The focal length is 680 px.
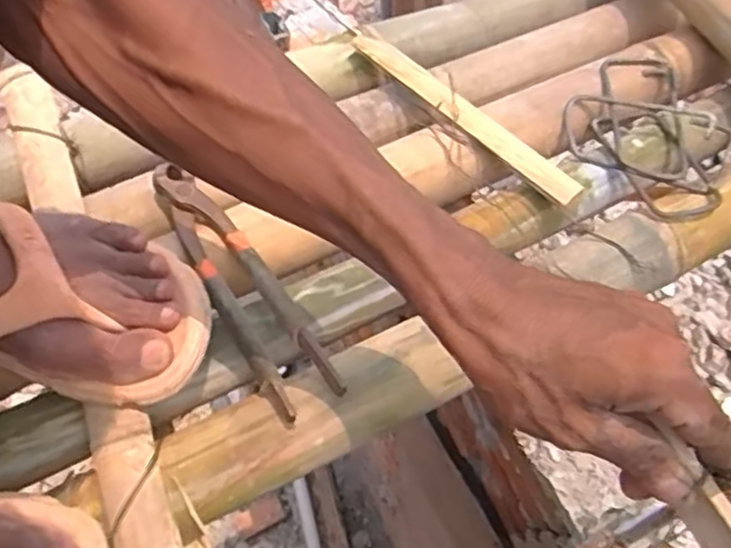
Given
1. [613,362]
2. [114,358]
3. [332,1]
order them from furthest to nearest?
[332,1]
[114,358]
[613,362]

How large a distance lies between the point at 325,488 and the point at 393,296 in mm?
1975

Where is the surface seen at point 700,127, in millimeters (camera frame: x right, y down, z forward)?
(263, -115, 515)

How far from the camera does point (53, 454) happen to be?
45.1 centimetres

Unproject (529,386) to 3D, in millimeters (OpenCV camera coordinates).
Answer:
(67, 46, 276)

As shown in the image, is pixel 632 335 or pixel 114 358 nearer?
pixel 632 335

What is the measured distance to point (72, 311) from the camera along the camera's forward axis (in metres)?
0.416

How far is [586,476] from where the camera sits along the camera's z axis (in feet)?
1.526

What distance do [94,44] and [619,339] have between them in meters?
0.247

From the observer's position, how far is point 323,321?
19.29 inches

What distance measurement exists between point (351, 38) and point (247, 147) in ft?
1.127

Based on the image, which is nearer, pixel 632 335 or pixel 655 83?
pixel 632 335

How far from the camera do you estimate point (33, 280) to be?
0.409 metres

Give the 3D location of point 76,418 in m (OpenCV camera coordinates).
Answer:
(-0.186, 0.092, 0.452)

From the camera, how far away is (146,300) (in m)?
0.438

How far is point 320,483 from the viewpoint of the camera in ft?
7.657

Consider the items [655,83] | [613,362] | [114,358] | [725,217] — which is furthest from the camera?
[655,83]

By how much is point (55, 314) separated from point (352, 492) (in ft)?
6.647

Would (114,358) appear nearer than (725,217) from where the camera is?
Yes

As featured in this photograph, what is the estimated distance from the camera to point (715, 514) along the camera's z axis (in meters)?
0.280

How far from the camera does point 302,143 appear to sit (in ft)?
0.934

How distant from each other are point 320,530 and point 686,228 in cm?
202.2

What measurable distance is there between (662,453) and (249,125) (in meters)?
0.224
